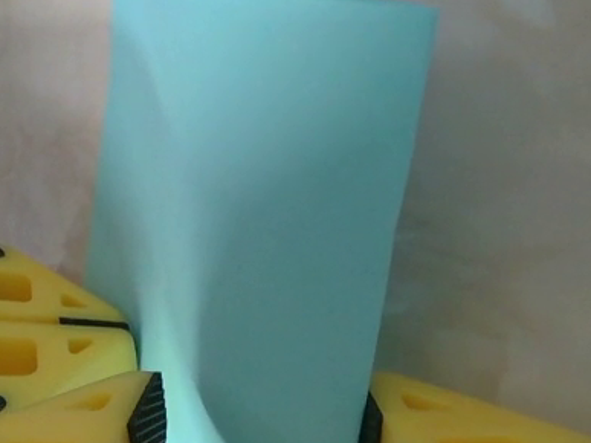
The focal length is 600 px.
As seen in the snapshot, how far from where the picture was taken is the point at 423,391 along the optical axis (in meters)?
0.084

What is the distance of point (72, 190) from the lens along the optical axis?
0.149 meters

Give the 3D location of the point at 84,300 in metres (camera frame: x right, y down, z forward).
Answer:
(-0.049, 0.018, 0.139)

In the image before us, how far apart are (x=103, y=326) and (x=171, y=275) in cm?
3.1

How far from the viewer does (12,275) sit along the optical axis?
0.449 ft

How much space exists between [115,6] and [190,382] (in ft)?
0.272

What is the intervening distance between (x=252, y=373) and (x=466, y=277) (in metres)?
0.038

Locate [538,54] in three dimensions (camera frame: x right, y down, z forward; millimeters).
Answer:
(34, -24, 86)

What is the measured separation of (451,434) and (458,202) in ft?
0.119

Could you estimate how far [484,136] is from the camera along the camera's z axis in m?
0.092

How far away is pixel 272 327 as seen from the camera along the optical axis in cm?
9.8

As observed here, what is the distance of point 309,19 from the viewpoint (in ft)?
0.292

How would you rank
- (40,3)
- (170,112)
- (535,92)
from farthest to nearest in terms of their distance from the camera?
(40,3) → (170,112) → (535,92)

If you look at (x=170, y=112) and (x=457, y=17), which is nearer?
(x=457, y=17)

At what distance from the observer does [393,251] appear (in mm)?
103

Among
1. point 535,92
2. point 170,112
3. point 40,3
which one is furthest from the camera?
point 40,3

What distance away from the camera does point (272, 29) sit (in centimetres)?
9.2

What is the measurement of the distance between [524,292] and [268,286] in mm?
39

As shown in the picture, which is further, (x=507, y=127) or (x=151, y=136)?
(x=151, y=136)

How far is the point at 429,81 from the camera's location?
0.095 meters

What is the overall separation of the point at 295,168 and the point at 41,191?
0.093 metres

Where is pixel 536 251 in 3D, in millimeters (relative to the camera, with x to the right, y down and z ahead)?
(35, 4, 91)

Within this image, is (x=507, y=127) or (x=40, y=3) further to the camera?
(x=40, y=3)
